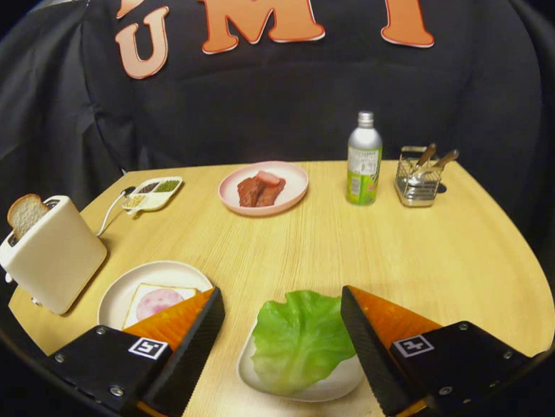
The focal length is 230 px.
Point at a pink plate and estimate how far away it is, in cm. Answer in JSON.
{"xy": [282, 169], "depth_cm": 55.9}
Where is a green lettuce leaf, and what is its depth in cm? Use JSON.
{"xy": [301, 337], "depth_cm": 20.3}
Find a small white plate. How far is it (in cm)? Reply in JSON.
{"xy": [165, 273], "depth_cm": 31.0}
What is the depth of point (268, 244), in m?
0.370
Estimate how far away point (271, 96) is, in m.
0.616
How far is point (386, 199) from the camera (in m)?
0.420
